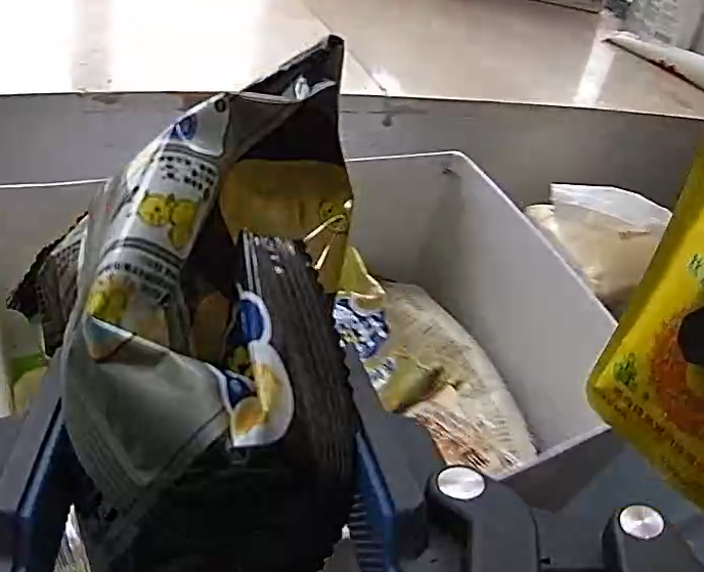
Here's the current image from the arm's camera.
Q1. How far into the scene is the spot at (122, 292), counting from the camera? [m]
A1. It's roughly 0.084m from the lens.

Q2. How far into the scene is the spot at (4, 257), counting from the camera? [m]
A2. It's roughly 0.294m from the lens.

Q3. How far into the scene is the spot at (566, 474), counting from the camera? [m]
A3. It's roughly 0.266m from the lens.

Q4. How far into the scene is the spot at (610, 77), counting from the camera? [m]
A4. It's roughly 0.591m from the lens.

Q5. How far into the scene is the spot at (179, 227), counting from the camera? [m]
A5. It's roughly 0.092m from the lens.

